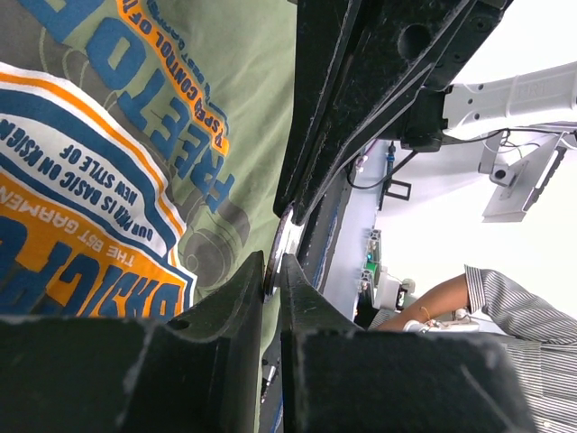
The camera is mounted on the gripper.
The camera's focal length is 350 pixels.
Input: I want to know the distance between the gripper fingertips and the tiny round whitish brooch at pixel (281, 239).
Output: 0.017 m
